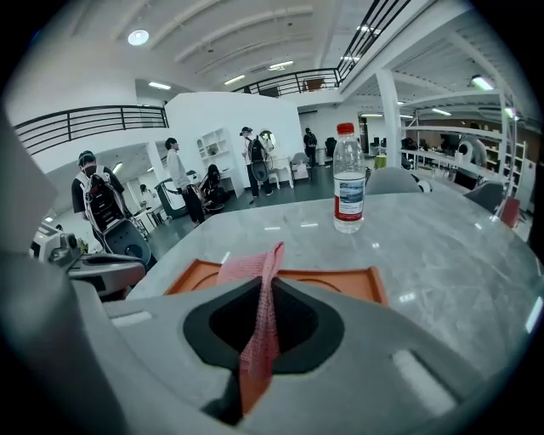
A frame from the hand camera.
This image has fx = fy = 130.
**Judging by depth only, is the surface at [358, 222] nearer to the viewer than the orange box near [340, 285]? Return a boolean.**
false

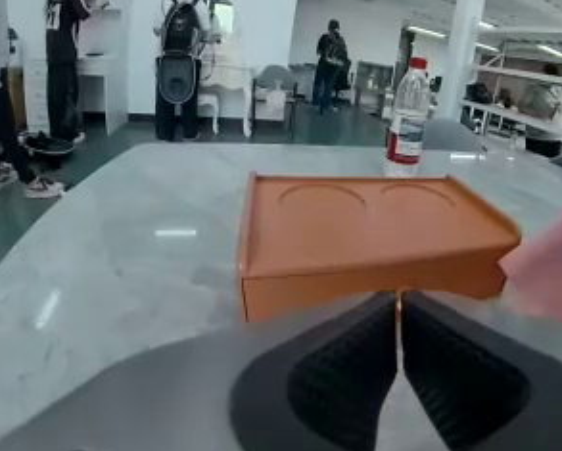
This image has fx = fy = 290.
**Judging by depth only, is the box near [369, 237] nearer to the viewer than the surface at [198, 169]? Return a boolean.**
true

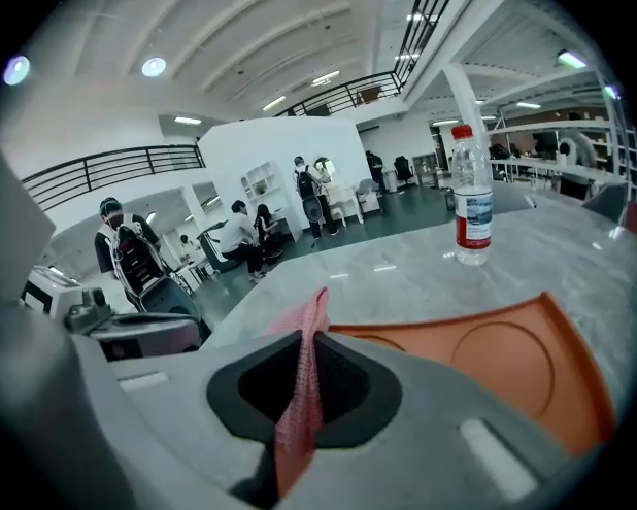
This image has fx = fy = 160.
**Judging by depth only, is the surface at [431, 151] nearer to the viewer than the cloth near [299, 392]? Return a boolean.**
false

